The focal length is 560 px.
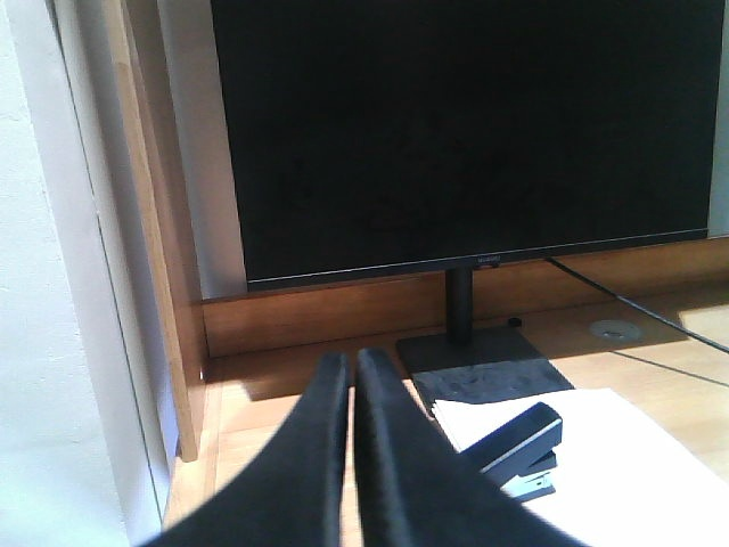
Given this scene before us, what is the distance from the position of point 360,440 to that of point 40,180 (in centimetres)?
45.8

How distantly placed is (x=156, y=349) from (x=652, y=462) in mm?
519

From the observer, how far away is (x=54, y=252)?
487mm

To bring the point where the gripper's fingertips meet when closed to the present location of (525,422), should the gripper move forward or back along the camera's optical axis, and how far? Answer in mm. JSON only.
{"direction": "forward", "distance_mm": 359}

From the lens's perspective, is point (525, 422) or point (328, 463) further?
point (525, 422)

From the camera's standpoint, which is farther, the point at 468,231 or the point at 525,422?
the point at 468,231

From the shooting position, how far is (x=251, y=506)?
2.57 inches

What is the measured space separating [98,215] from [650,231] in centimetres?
61.2

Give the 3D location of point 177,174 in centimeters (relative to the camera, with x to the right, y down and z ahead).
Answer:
(-20.2, -8.4, 66.1)

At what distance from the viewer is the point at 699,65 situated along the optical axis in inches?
23.86

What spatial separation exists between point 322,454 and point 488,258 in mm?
584

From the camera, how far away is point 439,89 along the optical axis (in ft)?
1.90

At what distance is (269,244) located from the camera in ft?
1.99

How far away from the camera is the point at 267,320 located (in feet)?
2.58

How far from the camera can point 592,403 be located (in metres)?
0.56

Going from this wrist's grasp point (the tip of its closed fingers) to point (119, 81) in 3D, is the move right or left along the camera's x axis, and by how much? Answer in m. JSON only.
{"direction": "left", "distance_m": 0.183}

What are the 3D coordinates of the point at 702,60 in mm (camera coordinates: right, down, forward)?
(374, -198, 605)

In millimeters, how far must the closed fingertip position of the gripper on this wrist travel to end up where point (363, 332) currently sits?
697

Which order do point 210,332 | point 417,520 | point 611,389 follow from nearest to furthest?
1. point 417,520
2. point 611,389
3. point 210,332

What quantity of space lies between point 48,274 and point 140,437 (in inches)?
9.59

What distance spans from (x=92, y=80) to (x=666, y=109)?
1.989 ft

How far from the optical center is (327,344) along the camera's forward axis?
0.79m

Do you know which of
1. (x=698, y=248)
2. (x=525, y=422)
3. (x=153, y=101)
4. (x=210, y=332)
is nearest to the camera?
(x=525, y=422)

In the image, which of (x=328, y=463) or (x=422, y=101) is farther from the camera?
(x=422, y=101)

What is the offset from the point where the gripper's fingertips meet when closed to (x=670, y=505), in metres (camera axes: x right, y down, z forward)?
(0.250, 0.173, 0.324)

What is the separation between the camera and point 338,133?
57.9 centimetres

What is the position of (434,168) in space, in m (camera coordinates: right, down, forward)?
(0.090, -0.085, 0.604)
